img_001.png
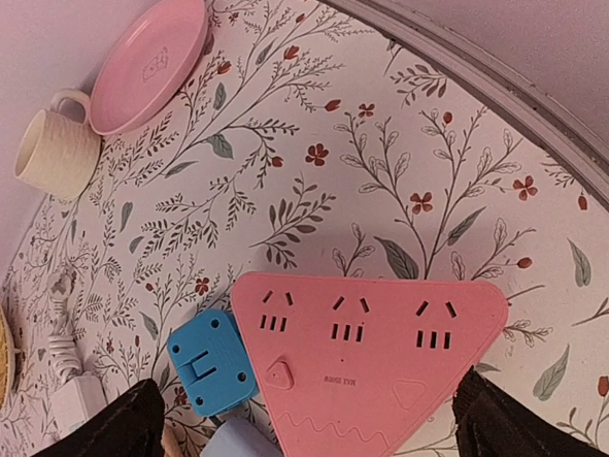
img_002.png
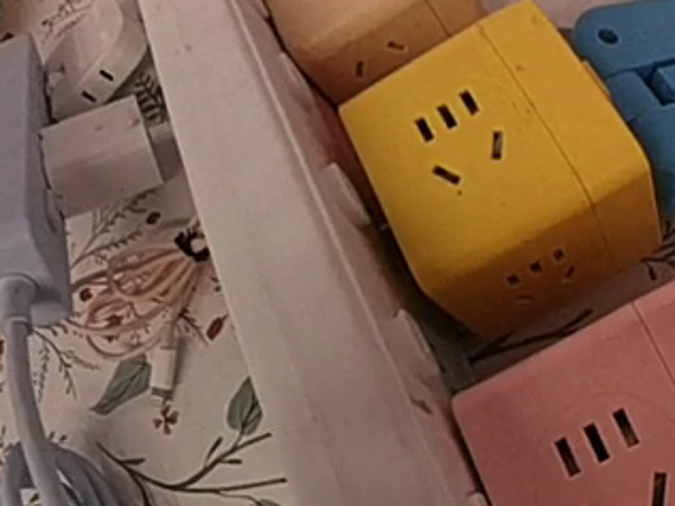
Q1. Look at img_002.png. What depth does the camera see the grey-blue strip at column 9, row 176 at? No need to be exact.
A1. approximately 23 centimetres

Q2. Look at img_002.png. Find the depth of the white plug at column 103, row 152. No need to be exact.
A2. approximately 26 centimetres

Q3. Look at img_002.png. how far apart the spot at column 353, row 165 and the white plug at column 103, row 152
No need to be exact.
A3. approximately 11 centimetres

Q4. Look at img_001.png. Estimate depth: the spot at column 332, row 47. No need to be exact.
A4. approximately 25 centimetres

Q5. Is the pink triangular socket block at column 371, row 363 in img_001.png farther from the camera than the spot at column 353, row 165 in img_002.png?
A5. no

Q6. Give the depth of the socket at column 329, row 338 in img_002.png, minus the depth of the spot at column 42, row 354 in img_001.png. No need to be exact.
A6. -22 centimetres

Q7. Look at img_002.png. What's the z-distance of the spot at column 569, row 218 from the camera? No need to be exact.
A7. approximately 15 centimetres

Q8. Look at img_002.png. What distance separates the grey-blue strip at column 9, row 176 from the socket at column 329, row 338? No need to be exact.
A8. approximately 15 centimetres

